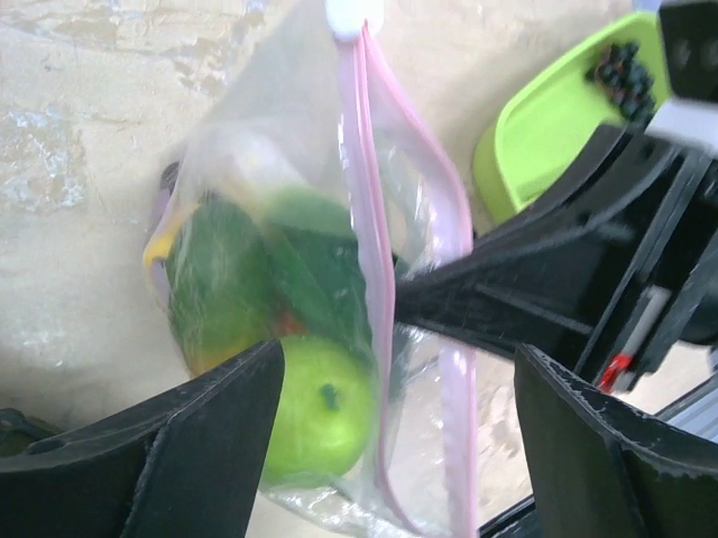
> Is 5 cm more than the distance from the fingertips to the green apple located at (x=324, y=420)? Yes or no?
No.
